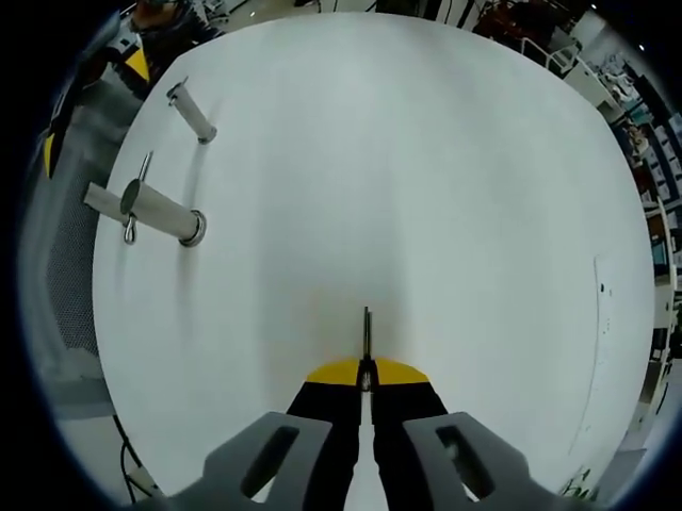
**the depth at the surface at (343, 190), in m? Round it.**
Approximately 0.14 meters.

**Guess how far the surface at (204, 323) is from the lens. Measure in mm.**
Approximately 119 millimeters.

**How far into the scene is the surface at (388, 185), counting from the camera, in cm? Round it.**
Approximately 14 centimeters.

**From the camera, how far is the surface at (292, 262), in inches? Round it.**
Approximately 5 inches.

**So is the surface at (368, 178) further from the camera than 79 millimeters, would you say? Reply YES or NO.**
YES.

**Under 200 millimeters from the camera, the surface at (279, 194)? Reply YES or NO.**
YES.

